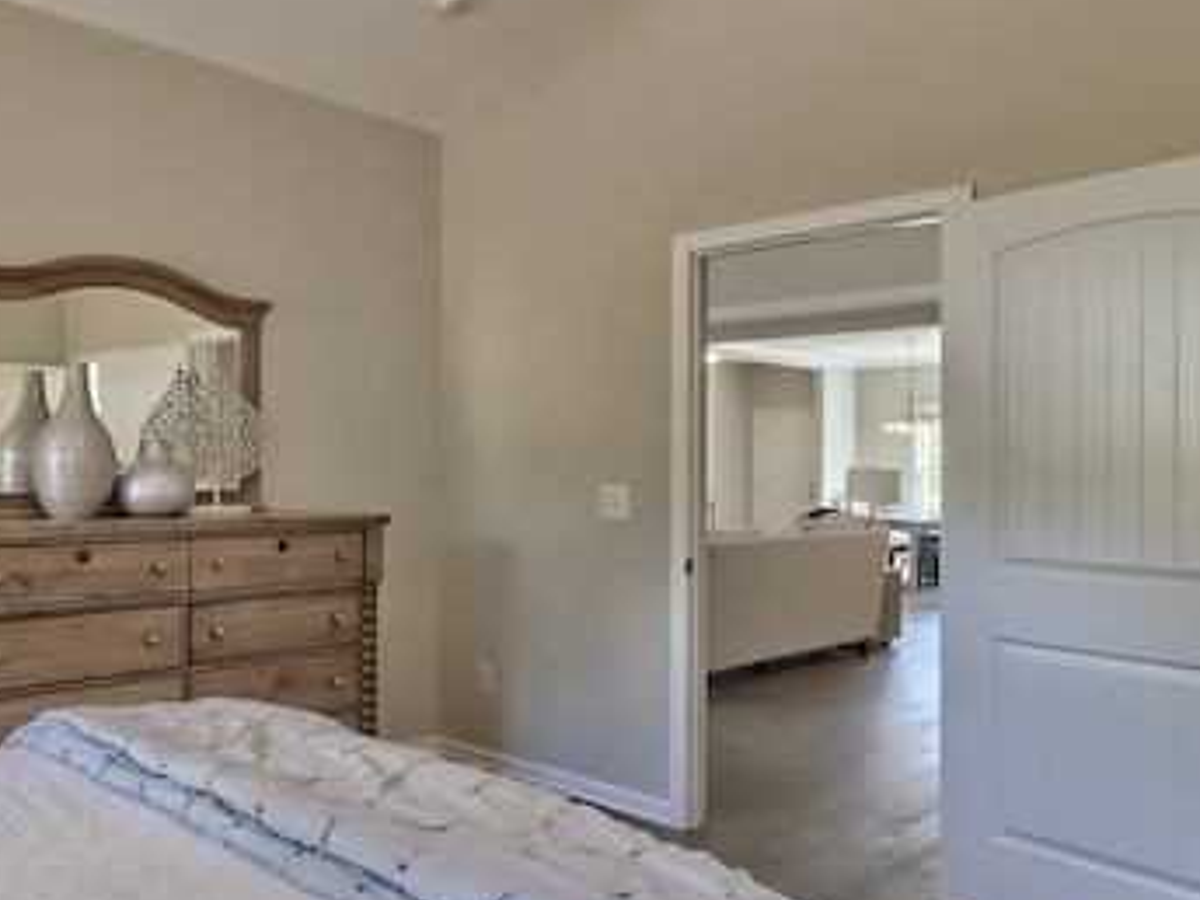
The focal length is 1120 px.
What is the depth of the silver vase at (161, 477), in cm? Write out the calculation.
Endpoints: (117, 485), (195, 485)
Actual span: about 23.6 cm
Apparent span = 195 - 117 = 78 px
Distance from the camera = focal length * actual span / apparent span = 1120 * 23.6 / 78 = 338.9 cm
